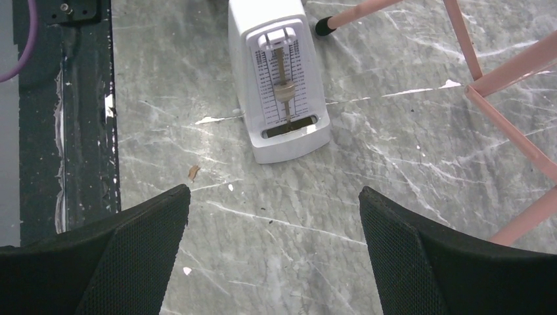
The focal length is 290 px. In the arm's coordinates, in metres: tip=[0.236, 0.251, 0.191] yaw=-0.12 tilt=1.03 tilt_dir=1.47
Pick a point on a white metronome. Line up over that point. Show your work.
White metronome: pixel (273, 57)
Where the gripper would land: (285, 196)
Error right in the image: about -0.001 m
Error up in the image: about 0.081 m
Image right, in the arm's axes = (cos(yaw), sin(yaw)) = (cos(-0.12), sin(-0.12)) = (0.993, -0.120)
Image up, in the arm's axes = (-sin(yaw), cos(yaw)) = (0.120, 0.993)
Move = error right * image right + error up * image up = -0.001 * (0.993, -0.120) + 0.081 * (0.120, 0.993) = (0.009, 0.081) m
Target = tip + move = (0.236, 0.251) + (0.009, 0.081) = (0.245, 0.332) m
Length of the move = sqrt(0.009^2 + 0.081^2) = 0.081 m
Lined up to begin with (within 0.02 m)? 0.081 >= 0.02, so no
